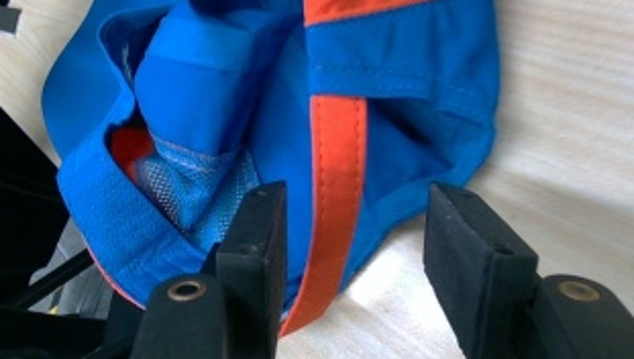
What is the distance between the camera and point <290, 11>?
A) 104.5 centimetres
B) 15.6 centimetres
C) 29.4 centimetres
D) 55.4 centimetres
B
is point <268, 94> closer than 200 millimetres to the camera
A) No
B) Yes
B
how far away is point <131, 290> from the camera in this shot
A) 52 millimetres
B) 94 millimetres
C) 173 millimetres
C
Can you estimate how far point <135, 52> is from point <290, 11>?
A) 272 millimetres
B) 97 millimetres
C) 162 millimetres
B
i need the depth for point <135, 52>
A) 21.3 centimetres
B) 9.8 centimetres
A
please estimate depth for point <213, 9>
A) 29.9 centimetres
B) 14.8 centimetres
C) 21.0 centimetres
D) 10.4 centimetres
B
